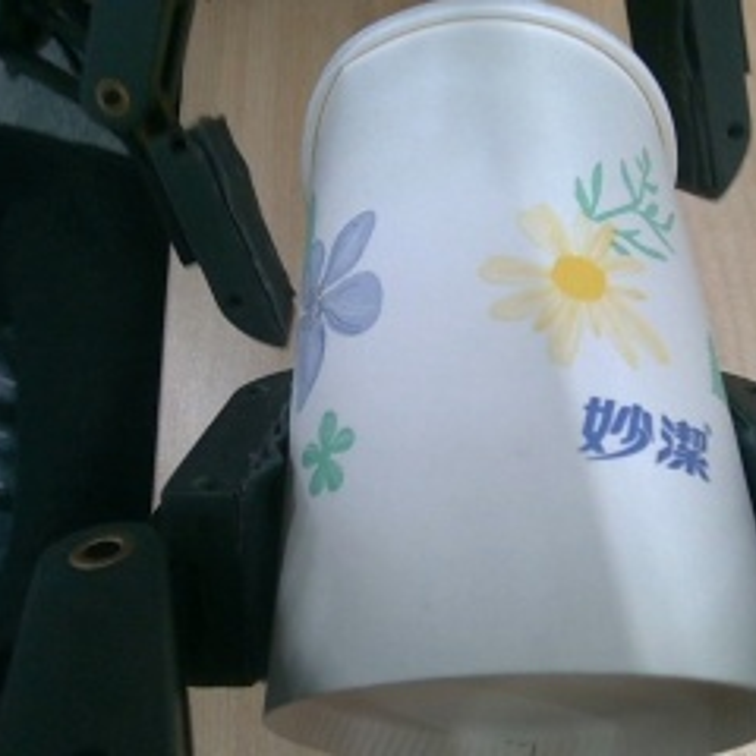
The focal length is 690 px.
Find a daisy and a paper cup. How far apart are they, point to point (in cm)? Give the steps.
Daisy: at (574, 297), depth ≈ 6.7 cm
Paper cup: at (527, 612), depth ≈ 5.4 cm
Offset in the image plane ≈ 2.7 cm
Depth offset = 6.7 - 5.4 = 1.3 cm
Distance = √(offset in the image plane² + depth offset²) = √(2.7² + 1.3²) = 3.0 cm
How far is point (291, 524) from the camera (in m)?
0.07
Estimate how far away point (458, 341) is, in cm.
6.5
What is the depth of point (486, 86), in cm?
7.8
